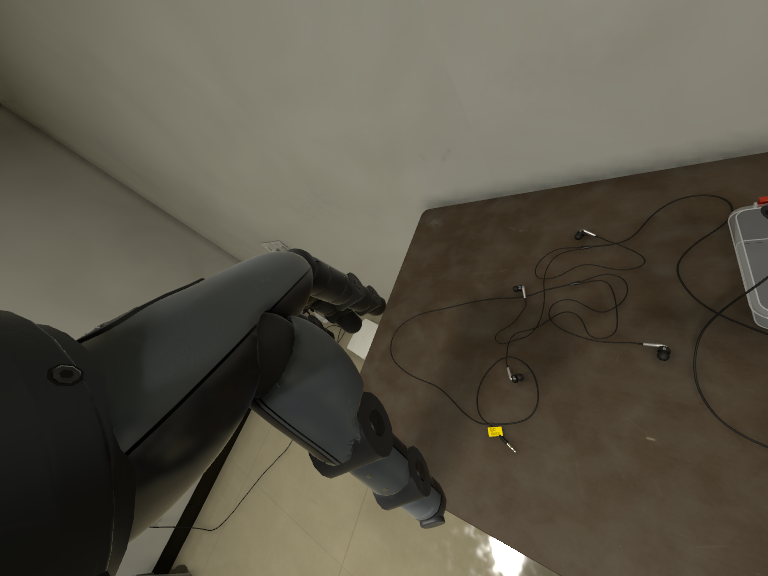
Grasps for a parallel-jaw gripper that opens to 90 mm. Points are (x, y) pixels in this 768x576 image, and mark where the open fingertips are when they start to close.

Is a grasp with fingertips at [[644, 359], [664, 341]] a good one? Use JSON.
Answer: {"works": true}

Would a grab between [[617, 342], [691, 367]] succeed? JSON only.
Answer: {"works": false, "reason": "blocked"}

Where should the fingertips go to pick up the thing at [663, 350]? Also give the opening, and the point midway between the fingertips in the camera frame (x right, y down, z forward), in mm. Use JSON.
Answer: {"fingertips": [[643, 361], [664, 339]], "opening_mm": 40, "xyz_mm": [349, 80, 382]}

